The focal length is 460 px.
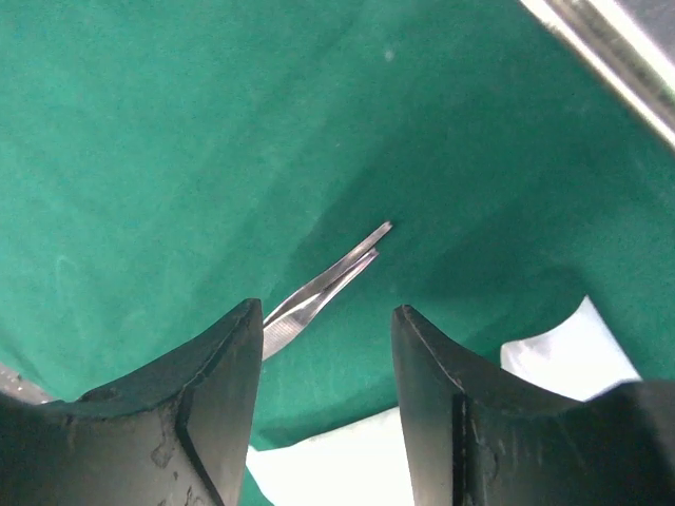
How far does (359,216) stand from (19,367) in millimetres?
230

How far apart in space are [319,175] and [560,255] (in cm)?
7.7

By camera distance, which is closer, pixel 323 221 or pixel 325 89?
pixel 325 89

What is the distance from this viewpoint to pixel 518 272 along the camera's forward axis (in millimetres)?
142

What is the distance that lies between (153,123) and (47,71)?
4.2 centimetres

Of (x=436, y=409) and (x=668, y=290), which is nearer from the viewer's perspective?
(x=436, y=409)

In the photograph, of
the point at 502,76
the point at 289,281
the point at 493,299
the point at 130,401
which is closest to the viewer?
the point at 130,401

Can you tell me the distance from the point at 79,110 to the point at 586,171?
0.543 feet

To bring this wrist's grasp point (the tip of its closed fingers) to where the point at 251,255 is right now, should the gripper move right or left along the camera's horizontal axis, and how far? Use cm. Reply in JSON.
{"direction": "left", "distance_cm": 2.8}

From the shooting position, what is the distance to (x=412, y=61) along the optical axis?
0.122 m

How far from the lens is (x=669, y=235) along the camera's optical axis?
124 millimetres

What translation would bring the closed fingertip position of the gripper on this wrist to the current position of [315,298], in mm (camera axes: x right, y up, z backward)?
(-4, 3, -18)

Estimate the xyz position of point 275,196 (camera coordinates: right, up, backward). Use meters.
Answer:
(-0.021, 0.019, -0.154)

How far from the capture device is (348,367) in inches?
7.22

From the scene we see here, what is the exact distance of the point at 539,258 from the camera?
0.454 ft

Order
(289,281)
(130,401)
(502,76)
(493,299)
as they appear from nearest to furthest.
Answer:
(130,401)
(502,76)
(493,299)
(289,281)

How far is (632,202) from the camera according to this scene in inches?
4.83

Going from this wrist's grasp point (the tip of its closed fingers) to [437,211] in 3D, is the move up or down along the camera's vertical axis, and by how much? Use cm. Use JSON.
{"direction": "up", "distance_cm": 3.3}

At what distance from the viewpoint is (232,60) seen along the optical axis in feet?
0.445

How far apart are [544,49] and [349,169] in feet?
0.199

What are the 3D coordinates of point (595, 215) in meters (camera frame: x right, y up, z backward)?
(0.072, 0.010, -0.127)

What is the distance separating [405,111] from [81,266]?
0.516 ft

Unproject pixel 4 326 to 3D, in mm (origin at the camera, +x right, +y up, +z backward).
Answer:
(-179, -39, -241)

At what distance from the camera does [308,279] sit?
0.551ft

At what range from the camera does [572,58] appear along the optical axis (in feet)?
0.363

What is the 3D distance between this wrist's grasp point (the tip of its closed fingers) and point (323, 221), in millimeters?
31

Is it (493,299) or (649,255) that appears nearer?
(649,255)
